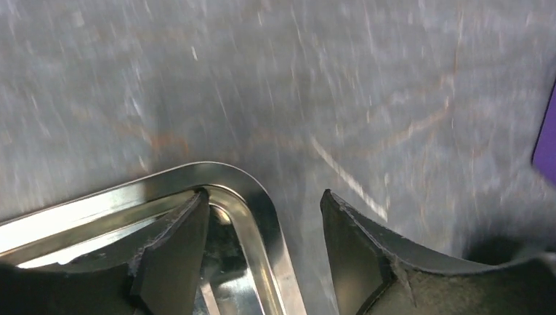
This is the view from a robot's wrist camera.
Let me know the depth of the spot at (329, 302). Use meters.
approx. 0.181 m

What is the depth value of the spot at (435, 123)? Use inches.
approx. 8.2 in

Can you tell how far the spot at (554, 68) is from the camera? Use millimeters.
approx. 250 mm

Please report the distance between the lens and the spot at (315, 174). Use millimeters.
approx. 177 mm

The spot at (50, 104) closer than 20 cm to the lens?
yes

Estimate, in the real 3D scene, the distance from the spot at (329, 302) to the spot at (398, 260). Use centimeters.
approx. 12.5 cm

